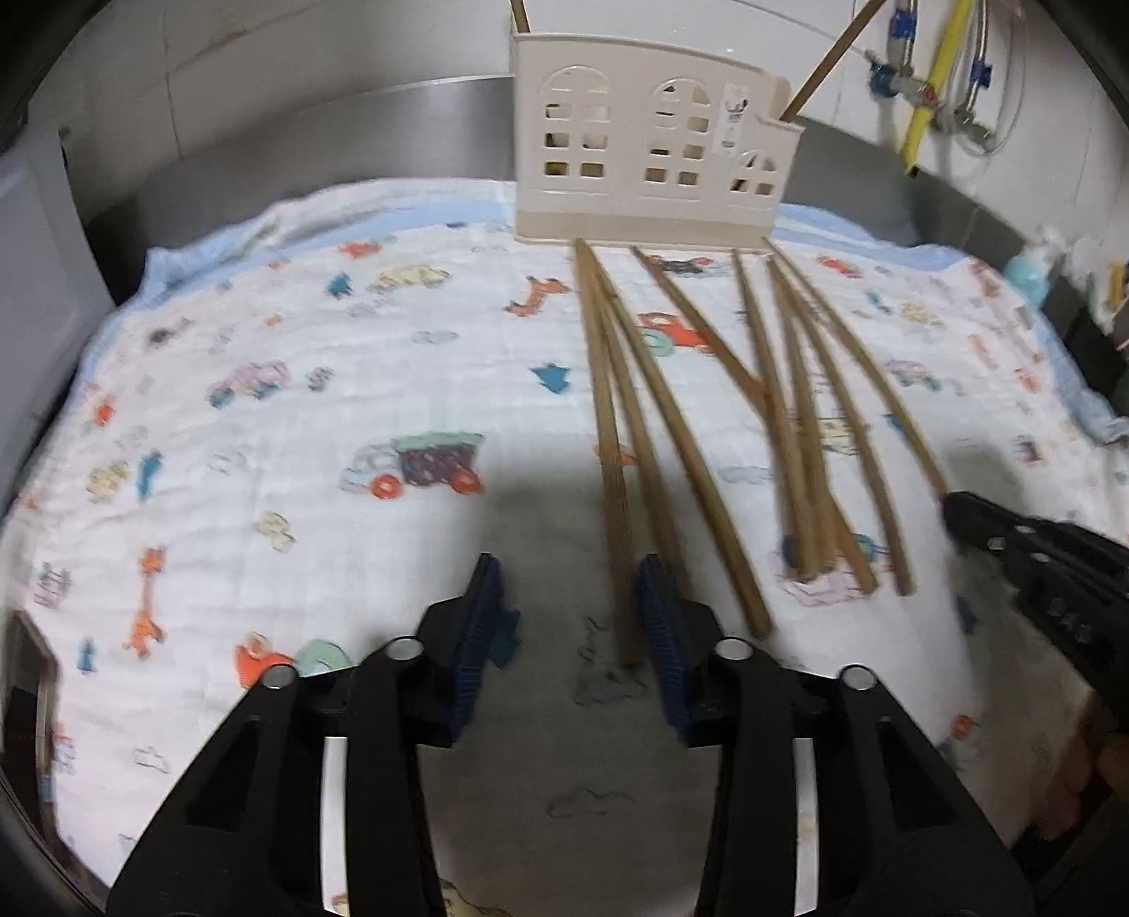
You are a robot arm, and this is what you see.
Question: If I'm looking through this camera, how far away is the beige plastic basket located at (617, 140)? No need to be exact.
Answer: Approximately 0.21 m

